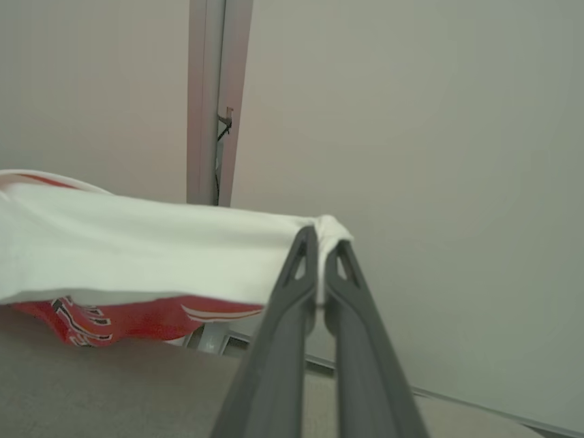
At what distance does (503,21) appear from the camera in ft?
1.00

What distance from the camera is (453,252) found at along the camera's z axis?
0.46 metres

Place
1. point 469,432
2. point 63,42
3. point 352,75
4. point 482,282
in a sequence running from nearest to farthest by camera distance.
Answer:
point 469,432, point 352,75, point 63,42, point 482,282

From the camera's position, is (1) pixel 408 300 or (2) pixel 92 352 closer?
(2) pixel 92 352

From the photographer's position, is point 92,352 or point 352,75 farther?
point 352,75

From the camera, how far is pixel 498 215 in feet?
1.35

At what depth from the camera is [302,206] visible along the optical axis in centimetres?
46.0

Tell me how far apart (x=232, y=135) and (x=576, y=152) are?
1.353ft

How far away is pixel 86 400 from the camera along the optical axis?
0.836ft

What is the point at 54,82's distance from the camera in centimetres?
42.9

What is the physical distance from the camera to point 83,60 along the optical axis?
40.8 centimetres

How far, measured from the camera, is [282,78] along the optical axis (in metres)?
0.38

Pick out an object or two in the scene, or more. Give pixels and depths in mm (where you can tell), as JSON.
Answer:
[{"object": "white sleeve", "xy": [129, 251]}, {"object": "metal post", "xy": [214, 85], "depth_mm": 401}]

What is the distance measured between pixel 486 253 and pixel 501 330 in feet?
0.54

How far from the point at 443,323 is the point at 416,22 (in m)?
0.44

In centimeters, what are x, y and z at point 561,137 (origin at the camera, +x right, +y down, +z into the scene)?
(30.7, -9.3, 34.8)

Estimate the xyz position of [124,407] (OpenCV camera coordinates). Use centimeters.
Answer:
(-12.4, 13.9, 25.6)

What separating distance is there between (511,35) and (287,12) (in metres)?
0.23
